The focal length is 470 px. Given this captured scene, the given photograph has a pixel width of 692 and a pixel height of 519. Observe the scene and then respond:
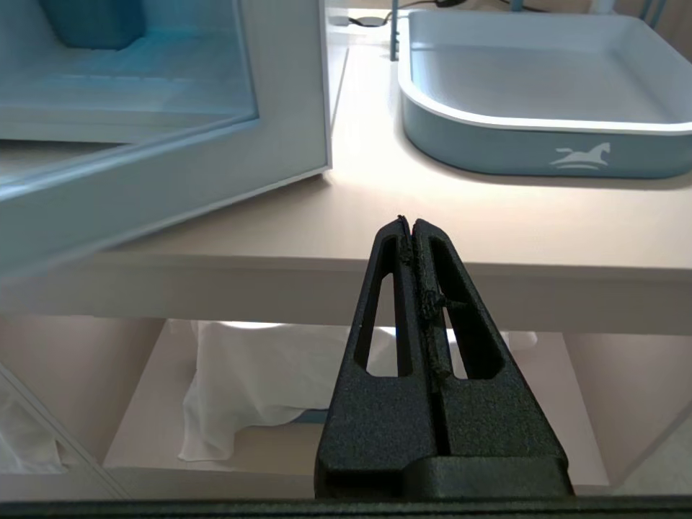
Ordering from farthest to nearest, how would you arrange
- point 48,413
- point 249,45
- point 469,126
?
point 48,413
point 469,126
point 249,45

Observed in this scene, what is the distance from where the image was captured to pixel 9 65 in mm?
509

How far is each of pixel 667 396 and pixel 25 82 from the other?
82.8 centimetres

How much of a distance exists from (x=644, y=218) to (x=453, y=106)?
256 millimetres

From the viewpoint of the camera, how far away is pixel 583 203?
16.97 inches

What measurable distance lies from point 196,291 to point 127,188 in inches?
4.11

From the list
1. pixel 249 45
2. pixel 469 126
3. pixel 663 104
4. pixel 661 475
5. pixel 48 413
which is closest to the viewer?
pixel 249 45

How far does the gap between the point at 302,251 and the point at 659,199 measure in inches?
13.51

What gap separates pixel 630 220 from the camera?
0.410 m

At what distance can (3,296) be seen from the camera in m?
0.457

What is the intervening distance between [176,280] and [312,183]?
153mm

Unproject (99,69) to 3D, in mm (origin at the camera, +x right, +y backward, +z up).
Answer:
(-268, -525, 207)

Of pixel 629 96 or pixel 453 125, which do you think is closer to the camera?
pixel 453 125

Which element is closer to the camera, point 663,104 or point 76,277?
point 76,277

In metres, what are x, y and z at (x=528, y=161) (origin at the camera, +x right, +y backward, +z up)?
(0.179, -0.451, 0.096)

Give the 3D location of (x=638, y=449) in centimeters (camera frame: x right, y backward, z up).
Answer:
(41.3, -63.6, -26.9)

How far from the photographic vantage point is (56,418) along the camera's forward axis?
66.3cm

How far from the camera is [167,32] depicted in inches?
23.91

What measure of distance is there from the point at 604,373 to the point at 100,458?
0.822 meters

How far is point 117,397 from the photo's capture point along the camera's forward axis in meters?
0.799

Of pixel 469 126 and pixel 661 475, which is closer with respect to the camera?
pixel 469 126

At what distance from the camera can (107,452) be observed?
30.67 inches

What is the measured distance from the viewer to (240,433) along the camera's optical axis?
78.5 centimetres
